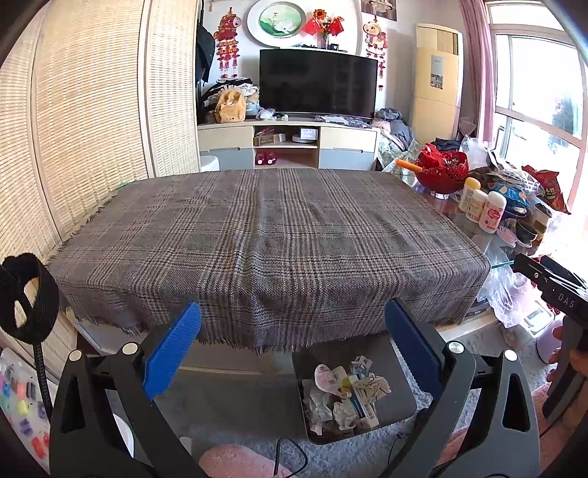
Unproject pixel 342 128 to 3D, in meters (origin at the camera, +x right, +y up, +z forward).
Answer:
(0.368, 0.826, 1.558)

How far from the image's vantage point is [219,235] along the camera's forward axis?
0.40 metres

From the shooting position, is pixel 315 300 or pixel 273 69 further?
pixel 273 69

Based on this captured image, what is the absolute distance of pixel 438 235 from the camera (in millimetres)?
419

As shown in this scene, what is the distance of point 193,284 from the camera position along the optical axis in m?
0.29

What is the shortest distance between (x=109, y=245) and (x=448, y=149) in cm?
211.7

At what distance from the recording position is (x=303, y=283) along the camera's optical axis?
307 millimetres

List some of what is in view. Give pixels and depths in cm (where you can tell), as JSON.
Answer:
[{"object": "tall air conditioner", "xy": [436, 81], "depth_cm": 135.8}, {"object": "grey rug", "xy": [257, 438]}, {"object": "low cabinet", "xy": [287, 145], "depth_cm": 167.3}, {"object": "trash", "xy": [346, 397], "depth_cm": 38.3}, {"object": "table", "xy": [474, 325], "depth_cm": 57.7}, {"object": "woven screen", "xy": [85, 121]}]

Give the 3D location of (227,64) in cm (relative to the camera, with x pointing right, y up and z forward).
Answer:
(-62.9, 163.4, 161.2)

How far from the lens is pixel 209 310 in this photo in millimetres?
304

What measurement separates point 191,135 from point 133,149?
0.48 meters

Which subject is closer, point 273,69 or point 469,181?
point 469,181

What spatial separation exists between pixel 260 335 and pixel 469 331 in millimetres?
728

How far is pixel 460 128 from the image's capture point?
1.53 meters

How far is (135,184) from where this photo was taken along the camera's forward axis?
0.65m

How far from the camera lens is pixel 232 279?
12.09 inches

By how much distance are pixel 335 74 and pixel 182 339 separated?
2.20 m

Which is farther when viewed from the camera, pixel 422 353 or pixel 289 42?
pixel 289 42
